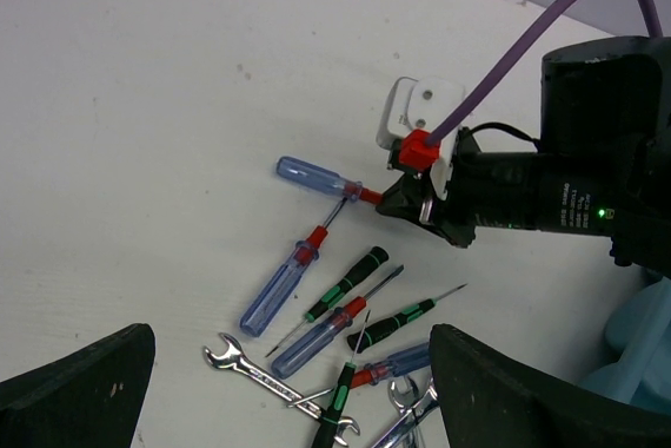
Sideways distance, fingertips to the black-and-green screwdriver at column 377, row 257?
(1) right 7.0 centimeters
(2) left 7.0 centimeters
1

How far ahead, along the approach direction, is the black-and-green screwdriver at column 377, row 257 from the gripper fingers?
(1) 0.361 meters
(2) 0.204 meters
2

